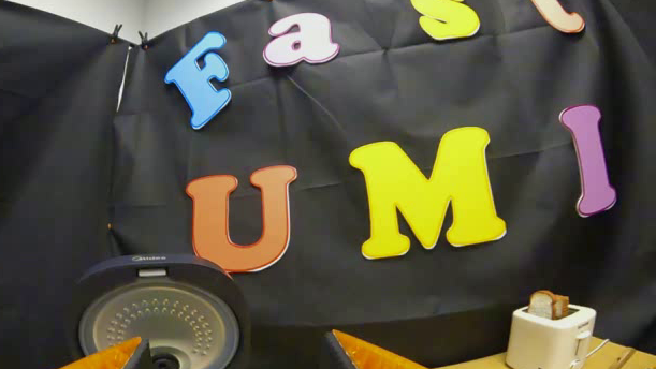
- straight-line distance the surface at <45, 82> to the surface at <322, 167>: 0.861 metres
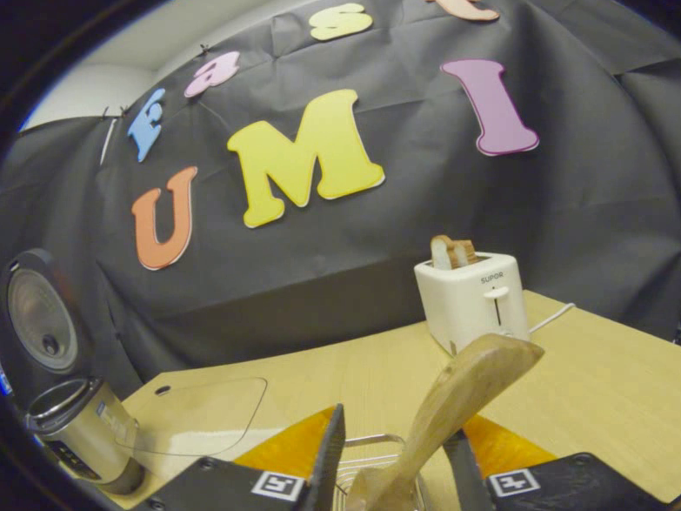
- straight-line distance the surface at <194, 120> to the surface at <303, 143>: 0.478 metres
